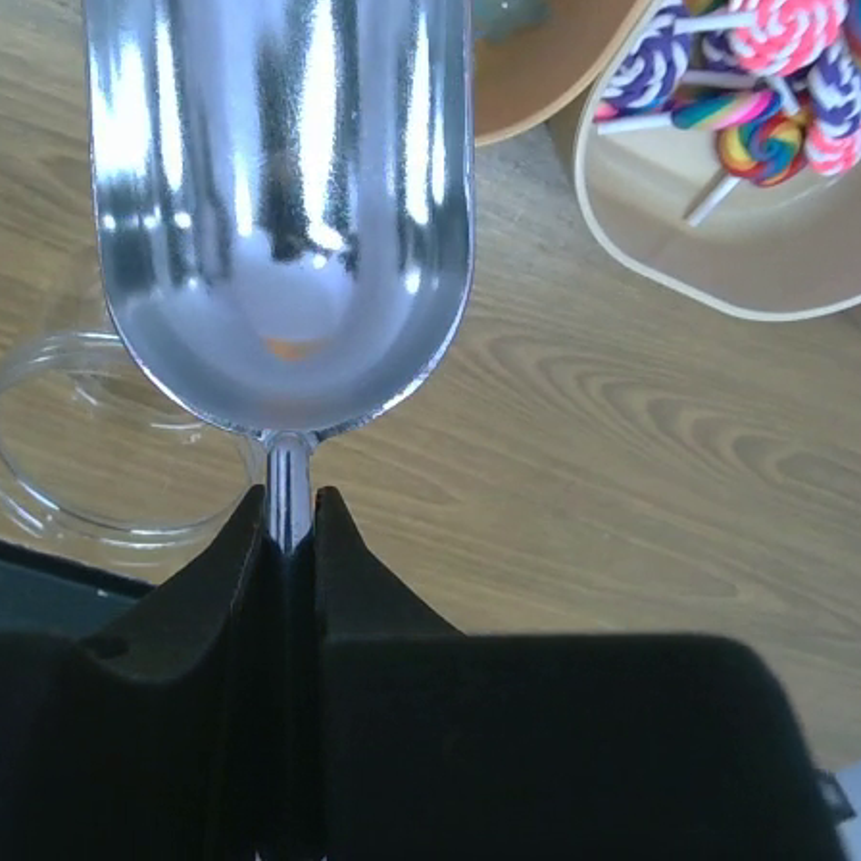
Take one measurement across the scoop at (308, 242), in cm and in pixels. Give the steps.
True size: about 5.4 cm
Edge pixels: (100, 248), (471, 239)
Size in pixels = sqrt((471 - 100)^2 + (248 - 239)^2) = 371 px
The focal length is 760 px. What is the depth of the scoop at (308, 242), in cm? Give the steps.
Distance from the camera = focal length * true size / size in pixels = 760 * 5.4 / 371 = 11.1 cm
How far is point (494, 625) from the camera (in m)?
0.370
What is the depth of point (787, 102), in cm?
18.2
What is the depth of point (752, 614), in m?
0.360
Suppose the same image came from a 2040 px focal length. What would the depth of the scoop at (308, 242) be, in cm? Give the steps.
Distance from the camera = focal length * true size / size in pixels = 2040 * 5.4 / 371 = 29.7 cm
